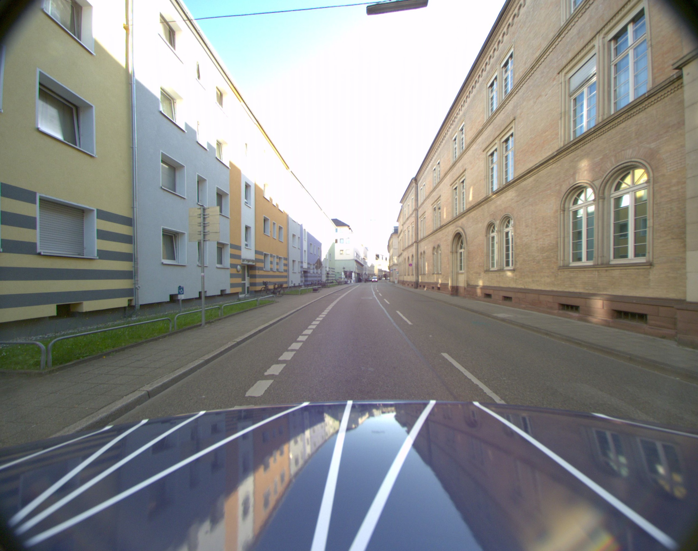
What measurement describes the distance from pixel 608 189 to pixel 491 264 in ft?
22.9

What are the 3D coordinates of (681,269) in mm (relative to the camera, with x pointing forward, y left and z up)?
(5411, -7312, 184)

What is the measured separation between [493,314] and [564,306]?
2.49 meters

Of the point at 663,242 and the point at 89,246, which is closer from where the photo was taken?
the point at 663,242

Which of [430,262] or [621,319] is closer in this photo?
[621,319]

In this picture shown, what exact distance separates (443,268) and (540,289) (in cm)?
1182

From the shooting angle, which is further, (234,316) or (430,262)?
(430,262)

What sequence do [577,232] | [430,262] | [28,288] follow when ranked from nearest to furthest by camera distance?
[28,288]
[577,232]
[430,262]

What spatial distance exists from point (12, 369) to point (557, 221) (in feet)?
46.7

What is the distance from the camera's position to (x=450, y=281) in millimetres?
19706

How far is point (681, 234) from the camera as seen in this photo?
5409 millimetres

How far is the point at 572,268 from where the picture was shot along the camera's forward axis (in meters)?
8.45

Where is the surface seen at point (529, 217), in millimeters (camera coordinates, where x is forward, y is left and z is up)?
(10342, -7542, 2571)

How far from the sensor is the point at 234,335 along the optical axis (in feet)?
22.0

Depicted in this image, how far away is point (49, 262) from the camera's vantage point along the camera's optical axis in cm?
565

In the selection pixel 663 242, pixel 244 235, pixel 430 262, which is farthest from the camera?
pixel 430 262

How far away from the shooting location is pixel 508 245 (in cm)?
1246

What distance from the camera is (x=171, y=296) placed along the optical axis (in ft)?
30.8

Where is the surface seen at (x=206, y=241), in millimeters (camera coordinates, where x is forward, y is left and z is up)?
(7072, 4139, 1066)

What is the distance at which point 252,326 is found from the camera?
7961 mm

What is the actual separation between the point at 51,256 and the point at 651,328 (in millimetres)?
14582

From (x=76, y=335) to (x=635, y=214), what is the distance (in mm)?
14815

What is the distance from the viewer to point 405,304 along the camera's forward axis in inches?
565
